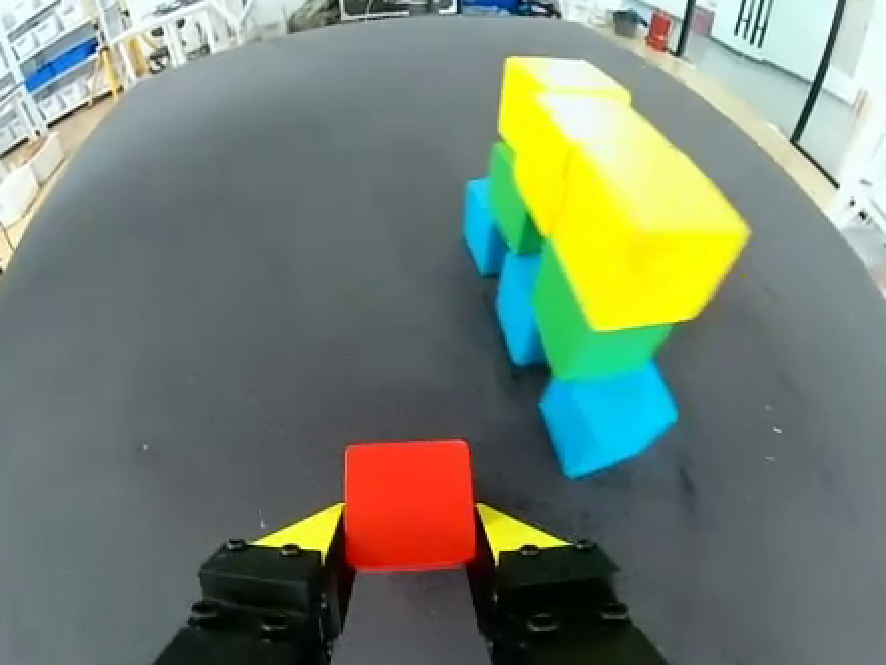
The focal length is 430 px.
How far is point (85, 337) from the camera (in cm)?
16.2
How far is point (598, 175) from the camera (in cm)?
7.2
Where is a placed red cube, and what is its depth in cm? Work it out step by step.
Position in the image: (409, 499)
Edge pixels: (344, 509), (475, 502)
Apparent span = √((475 − 344)² + (509 − 502)²) = 131 px
Real span ≈ 3.1 cm
Distance = focal length × real span ÷ apparent span = 430 × 3.1 ÷ 131 = 10.2 cm
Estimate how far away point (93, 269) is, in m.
0.189
